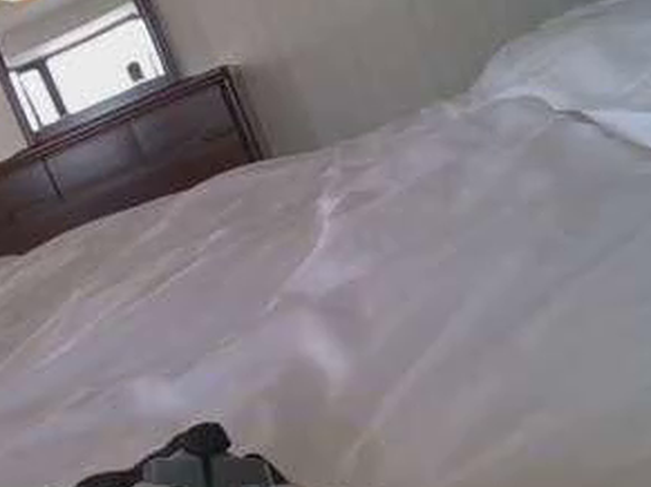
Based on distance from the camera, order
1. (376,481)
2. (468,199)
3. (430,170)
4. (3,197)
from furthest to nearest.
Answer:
1. (3,197)
2. (430,170)
3. (468,199)
4. (376,481)

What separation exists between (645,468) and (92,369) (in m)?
0.40

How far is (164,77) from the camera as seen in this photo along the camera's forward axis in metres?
3.51

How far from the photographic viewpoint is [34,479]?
41.7cm

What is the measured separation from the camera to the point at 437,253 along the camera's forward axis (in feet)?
1.70

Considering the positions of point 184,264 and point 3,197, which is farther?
point 3,197

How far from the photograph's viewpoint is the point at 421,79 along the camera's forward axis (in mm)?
3588

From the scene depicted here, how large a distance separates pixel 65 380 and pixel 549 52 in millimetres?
638

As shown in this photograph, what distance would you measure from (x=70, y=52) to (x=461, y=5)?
5.081 feet

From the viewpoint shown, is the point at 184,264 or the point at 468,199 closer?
the point at 468,199

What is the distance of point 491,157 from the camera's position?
28.17 inches

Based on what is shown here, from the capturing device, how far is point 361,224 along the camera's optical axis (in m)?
0.69

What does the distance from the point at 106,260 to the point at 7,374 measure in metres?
0.46

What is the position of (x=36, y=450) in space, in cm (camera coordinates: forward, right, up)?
(45.5, -15.6, -11.3)

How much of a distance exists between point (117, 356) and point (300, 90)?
3.07m

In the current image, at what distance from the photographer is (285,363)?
449 millimetres

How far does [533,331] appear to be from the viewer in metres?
0.37

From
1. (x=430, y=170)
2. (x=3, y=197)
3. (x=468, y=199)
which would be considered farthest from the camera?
(x=3, y=197)

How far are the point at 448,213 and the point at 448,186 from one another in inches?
2.93

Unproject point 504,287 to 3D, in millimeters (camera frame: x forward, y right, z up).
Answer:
(424, 80, -21)

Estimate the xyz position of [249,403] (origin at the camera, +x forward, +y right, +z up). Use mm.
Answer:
(421, -37, -77)

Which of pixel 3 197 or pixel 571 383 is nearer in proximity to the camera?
pixel 571 383

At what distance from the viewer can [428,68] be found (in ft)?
11.74
